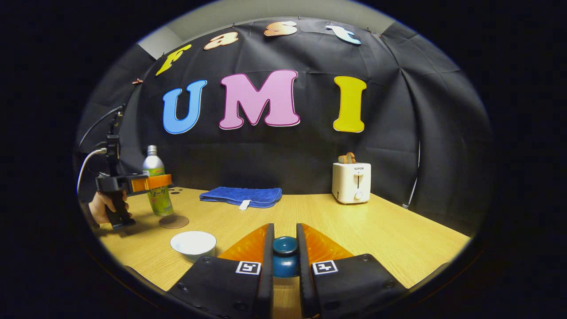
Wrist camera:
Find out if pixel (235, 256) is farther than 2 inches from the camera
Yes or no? Yes
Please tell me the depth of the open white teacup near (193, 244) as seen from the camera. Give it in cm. Its depth is about 16.2 centimetres.
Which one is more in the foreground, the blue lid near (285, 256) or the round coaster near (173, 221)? The blue lid sits closer.
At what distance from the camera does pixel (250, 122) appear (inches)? Its depth is about 23.7 inches.
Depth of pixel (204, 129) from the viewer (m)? It's 0.605 metres away.
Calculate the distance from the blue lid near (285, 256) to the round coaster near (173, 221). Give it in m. Looks like 0.400 metres.
